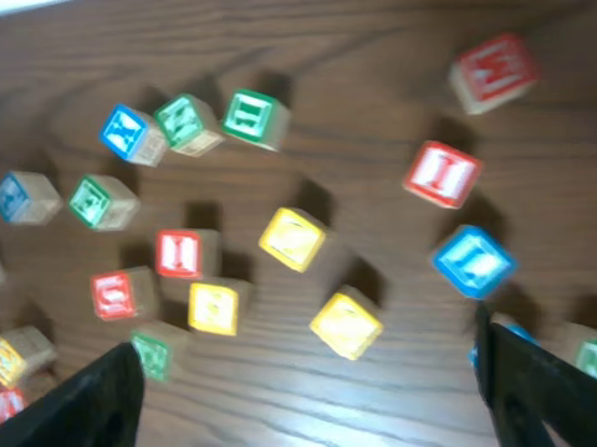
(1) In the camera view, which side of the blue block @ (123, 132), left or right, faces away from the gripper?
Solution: Left.
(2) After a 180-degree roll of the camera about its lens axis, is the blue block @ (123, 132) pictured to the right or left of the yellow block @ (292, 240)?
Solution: Right.
